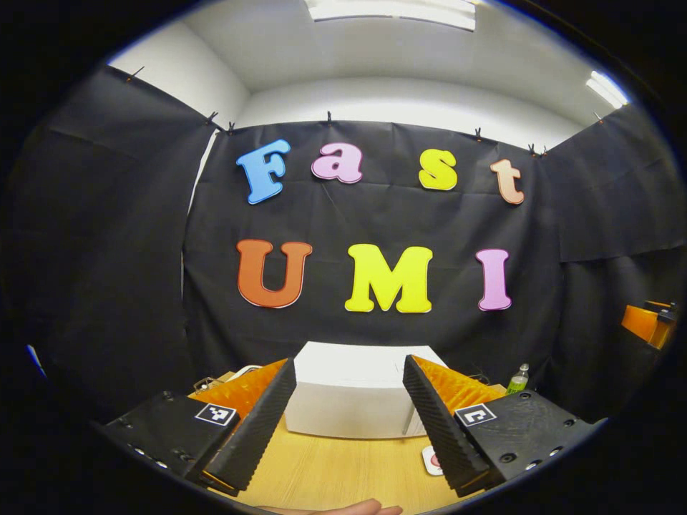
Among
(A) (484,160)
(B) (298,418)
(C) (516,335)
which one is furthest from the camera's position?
(A) (484,160)

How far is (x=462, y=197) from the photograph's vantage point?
862 mm

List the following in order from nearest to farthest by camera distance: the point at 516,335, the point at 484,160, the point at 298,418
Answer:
the point at 298,418
the point at 516,335
the point at 484,160

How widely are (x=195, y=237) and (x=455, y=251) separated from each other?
1.10 m

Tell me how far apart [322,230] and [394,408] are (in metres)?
0.73

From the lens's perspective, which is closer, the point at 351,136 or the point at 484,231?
the point at 484,231

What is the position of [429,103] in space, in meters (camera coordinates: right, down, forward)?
(0.492, -1.041, 0.990)

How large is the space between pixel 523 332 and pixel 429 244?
0.61 m

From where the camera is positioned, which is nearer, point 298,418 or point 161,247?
point 298,418

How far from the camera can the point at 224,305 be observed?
32.75 inches

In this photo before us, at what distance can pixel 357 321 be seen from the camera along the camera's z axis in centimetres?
83.9

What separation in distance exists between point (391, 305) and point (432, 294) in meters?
0.17

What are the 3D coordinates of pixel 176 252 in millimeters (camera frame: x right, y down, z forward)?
(-715, -29, 789)

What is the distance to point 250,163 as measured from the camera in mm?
922

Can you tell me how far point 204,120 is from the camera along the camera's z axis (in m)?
0.80

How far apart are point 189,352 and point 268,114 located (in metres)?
1.42

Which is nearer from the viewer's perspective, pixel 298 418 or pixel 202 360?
pixel 298 418

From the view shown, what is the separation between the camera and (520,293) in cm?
74.4

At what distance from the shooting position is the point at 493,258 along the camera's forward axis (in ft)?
2.57

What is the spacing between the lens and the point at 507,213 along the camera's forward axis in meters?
0.80

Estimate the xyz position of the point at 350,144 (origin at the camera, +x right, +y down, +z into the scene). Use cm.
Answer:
(2.7, -59.6, 94.1)

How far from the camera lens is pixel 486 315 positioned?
2.491 ft

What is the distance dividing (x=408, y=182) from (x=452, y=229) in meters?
0.29
